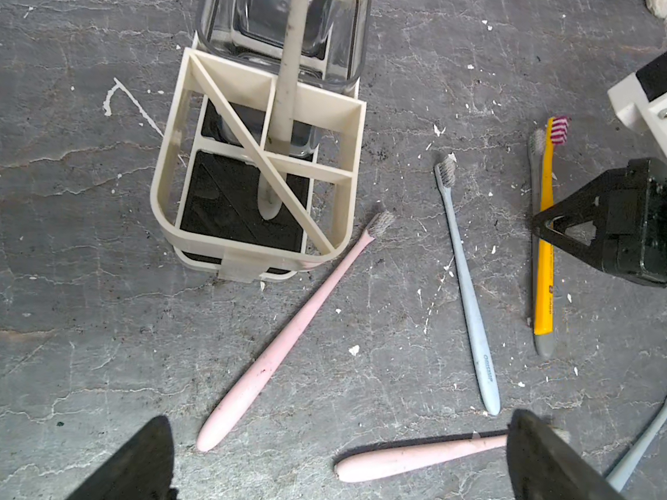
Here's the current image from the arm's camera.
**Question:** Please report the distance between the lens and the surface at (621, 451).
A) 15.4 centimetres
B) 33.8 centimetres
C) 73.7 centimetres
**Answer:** B

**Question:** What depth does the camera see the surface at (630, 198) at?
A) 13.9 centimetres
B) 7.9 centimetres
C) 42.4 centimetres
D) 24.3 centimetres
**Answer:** D

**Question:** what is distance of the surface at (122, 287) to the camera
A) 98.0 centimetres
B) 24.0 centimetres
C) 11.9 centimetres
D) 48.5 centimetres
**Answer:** B

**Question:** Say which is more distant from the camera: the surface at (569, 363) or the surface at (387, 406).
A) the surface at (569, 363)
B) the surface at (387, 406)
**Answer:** A

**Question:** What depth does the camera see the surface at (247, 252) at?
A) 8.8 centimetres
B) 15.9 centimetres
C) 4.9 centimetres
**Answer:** B

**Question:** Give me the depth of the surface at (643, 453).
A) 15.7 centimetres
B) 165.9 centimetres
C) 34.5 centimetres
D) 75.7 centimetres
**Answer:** C

